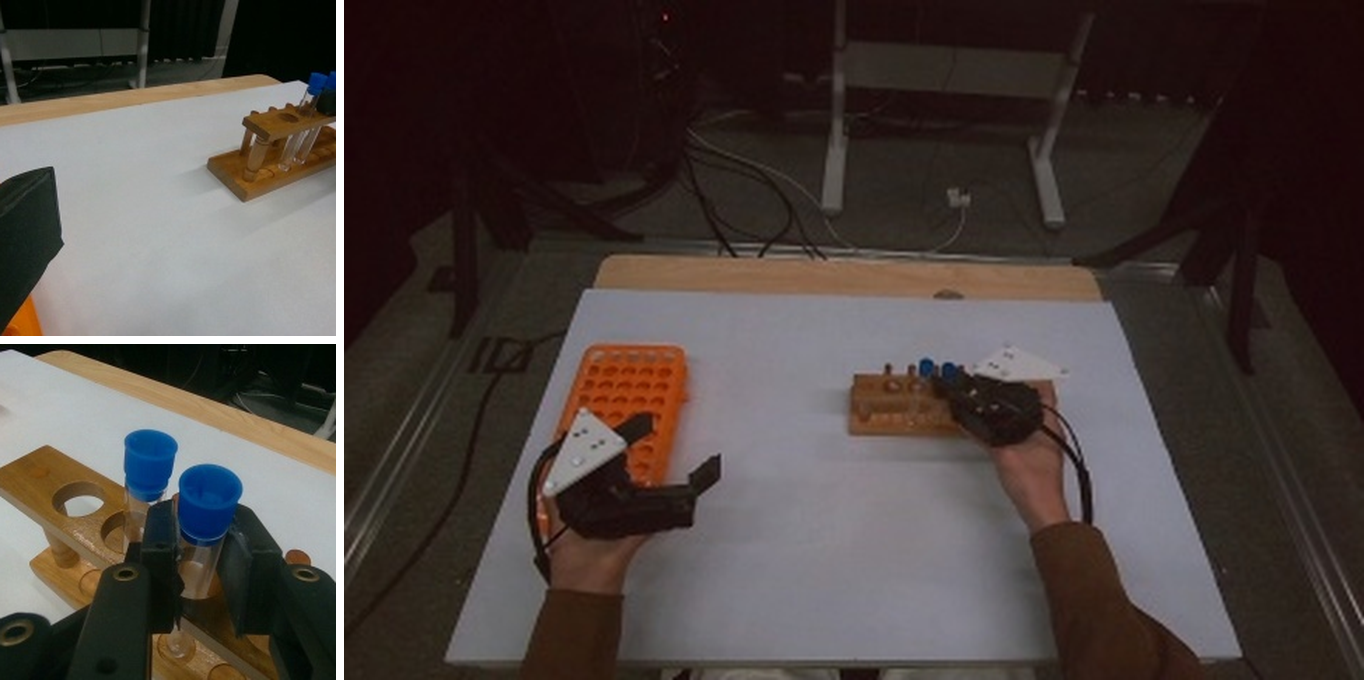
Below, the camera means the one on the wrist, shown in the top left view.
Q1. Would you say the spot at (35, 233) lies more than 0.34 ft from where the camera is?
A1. nope

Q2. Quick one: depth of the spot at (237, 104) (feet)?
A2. The spot at (237, 104) sits about 1.7 ft away.

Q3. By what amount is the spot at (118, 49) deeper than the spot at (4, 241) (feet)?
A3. 5.8 ft more distance.

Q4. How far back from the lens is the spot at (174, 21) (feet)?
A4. About 7.7 ft from the camera.

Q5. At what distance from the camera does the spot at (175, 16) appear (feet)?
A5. The depth is 7.6 ft.

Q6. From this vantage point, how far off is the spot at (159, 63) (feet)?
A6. Close to 8.2 ft.

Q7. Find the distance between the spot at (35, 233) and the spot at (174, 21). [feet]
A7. The distance is about 8.3 ft.

